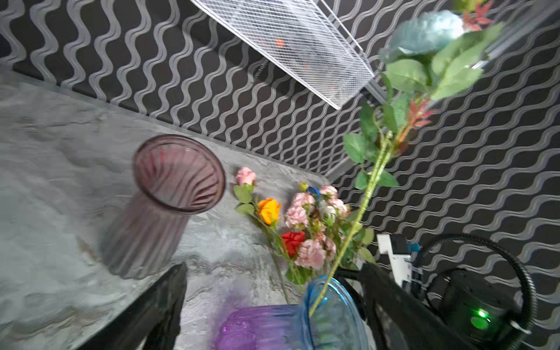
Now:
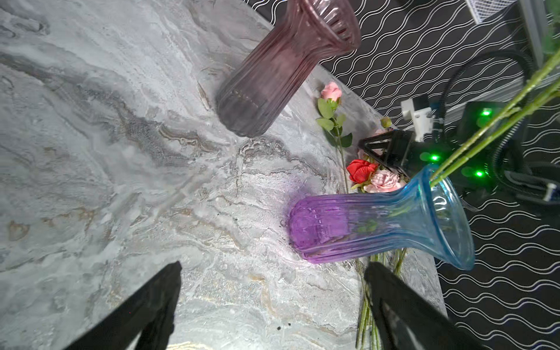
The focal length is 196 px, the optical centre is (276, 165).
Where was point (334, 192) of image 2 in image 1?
[267, 280]
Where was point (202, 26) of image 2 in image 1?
[82, 164]
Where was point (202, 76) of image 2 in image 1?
[83, 224]
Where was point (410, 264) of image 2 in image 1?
hidden
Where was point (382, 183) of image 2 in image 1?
[306, 255]
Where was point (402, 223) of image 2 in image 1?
out of view
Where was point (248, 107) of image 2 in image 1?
[134, 259]
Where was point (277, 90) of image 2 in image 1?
[160, 239]
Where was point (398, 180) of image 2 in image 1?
[322, 247]
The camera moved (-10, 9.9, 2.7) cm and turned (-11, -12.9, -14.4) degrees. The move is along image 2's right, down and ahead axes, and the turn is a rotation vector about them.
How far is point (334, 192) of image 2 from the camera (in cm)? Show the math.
In image 1: (267, 280)
Lens distortion: small, but non-square pixels can throw off triangulation
Depth ≈ 45.0 cm
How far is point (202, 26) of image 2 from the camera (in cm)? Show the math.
In image 1: (82, 164)
Lens distortion: small, but non-square pixels can throw off triangulation
Depth ≈ 37.2 cm
